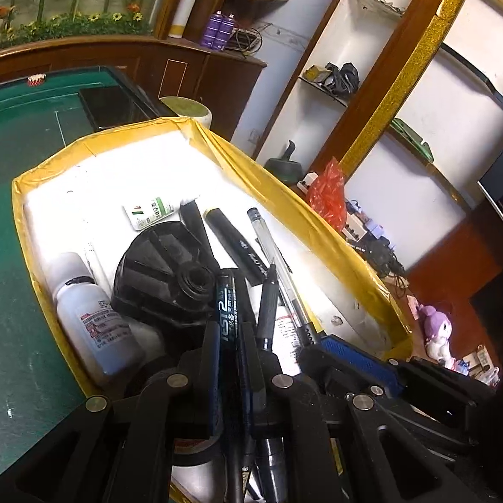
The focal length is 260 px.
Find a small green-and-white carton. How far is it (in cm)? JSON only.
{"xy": [148, 211], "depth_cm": 17.8}
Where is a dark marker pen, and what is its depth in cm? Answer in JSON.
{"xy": [227, 307], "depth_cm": 13.1}
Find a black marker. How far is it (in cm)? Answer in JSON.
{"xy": [238, 243], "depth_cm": 19.9}
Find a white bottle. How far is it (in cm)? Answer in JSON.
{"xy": [92, 316], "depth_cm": 12.2}
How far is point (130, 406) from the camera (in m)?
0.07
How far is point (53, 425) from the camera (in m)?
0.11
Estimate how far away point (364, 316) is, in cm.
18.8
